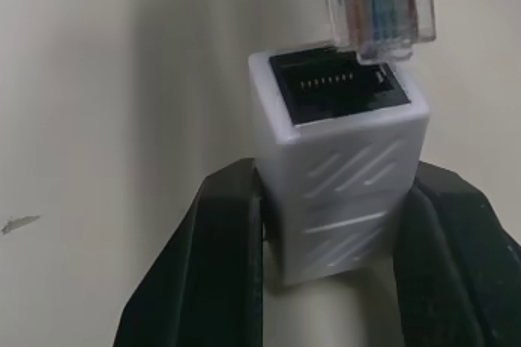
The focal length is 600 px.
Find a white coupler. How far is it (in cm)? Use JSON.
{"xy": [337, 159], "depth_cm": 7.8}
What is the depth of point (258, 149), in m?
0.087
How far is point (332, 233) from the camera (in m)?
0.087
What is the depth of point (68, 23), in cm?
15.5
